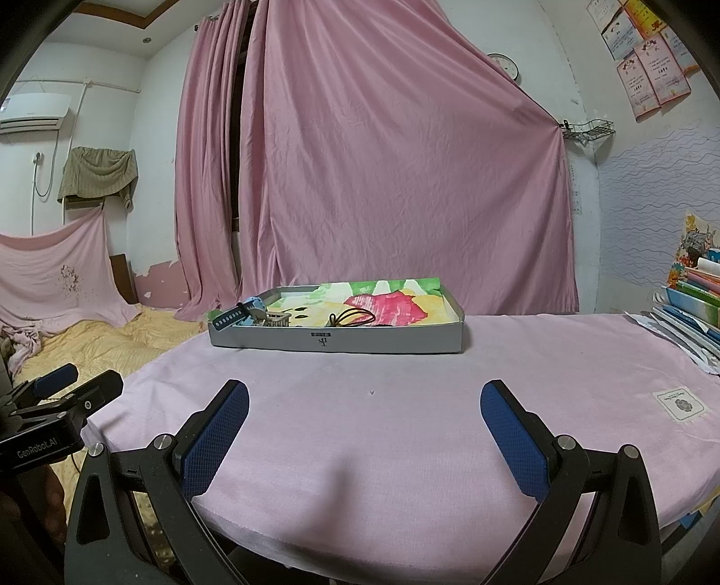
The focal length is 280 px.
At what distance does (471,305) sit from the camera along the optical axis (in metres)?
1.087

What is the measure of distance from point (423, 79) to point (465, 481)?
140.0cm

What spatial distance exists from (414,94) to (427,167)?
0.377m

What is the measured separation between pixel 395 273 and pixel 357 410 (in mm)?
967

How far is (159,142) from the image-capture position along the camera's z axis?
1489 mm

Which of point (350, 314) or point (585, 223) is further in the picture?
point (585, 223)

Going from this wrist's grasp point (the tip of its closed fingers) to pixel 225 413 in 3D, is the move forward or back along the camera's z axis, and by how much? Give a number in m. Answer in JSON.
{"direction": "back", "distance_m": 0.046}

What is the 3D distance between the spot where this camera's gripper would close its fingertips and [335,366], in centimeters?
17.1

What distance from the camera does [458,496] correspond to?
0.123 metres

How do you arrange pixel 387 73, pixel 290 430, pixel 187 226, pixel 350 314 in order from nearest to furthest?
pixel 290 430 < pixel 350 314 < pixel 387 73 < pixel 187 226

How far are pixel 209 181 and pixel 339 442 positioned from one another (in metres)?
1.624

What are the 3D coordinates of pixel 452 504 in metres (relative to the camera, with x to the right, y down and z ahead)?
(0.050, 0.112, 0.118)

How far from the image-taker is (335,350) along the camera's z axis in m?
0.322

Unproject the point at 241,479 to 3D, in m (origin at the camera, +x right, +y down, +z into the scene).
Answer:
(-0.078, 0.113, 0.139)

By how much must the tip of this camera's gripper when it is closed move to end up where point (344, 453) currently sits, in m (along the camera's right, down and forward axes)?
(-0.013, 0.065, 0.039)

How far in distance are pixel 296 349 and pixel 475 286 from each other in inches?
37.00

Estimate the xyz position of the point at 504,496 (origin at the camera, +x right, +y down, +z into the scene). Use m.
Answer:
(0.081, 0.110, 0.115)

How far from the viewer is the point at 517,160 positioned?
0.940 metres

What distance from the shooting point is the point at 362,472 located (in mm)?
150

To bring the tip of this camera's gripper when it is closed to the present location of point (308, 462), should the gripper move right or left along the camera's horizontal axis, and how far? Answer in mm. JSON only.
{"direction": "left", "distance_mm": 37}

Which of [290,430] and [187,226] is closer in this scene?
[290,430]

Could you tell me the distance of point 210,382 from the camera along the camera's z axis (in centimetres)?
25.8

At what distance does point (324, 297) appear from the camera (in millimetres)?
548

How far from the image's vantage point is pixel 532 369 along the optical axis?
0.813 feet

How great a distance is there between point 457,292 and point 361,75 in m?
1.122

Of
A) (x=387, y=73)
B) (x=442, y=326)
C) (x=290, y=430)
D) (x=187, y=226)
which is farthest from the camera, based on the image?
(x=187, y=226)

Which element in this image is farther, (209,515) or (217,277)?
(217,277)
